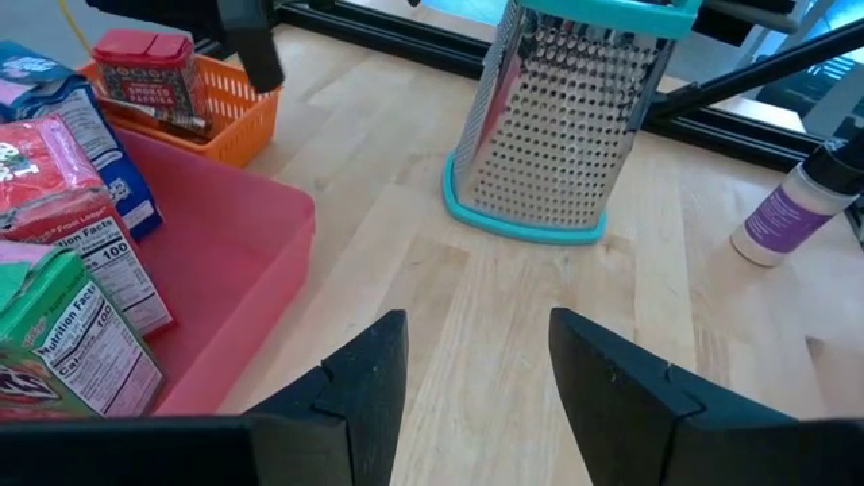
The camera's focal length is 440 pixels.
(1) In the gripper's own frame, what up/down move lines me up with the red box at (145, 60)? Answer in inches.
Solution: Up: 3.0 inches.
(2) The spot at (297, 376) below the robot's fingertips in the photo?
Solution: Yes.
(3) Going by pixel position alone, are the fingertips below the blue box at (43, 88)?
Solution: Yes.
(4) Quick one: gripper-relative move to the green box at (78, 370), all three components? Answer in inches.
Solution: Left: 6.4 inches, then down: 2.2 inches, then forward: 2.3 inches.
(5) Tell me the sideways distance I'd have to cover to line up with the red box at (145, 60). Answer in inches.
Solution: Left: 9.2 inches.
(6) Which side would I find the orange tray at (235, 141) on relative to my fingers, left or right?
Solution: Left.
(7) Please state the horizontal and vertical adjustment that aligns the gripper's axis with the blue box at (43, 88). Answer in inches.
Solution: Left: 8.7 inches, then up: 2.2 inches.
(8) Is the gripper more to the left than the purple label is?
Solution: Yes.
